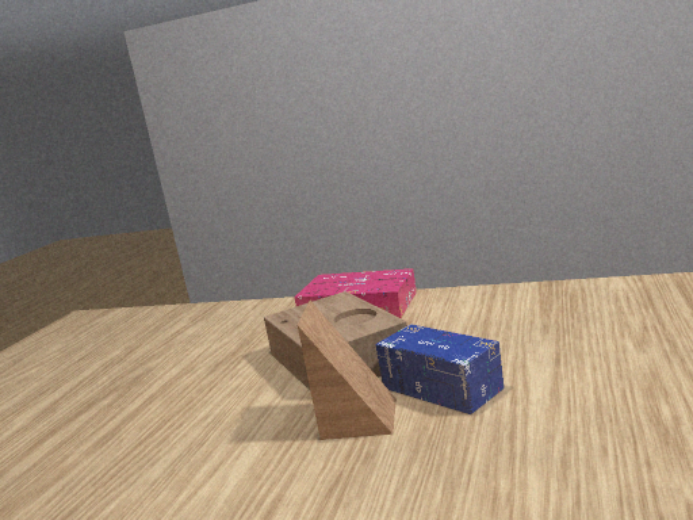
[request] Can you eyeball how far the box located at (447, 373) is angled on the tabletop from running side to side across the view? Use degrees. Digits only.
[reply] 46
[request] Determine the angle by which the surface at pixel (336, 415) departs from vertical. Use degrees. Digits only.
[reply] 0
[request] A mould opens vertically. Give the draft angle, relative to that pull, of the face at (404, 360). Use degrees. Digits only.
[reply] 0
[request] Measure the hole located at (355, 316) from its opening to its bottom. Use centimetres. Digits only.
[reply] 0.6
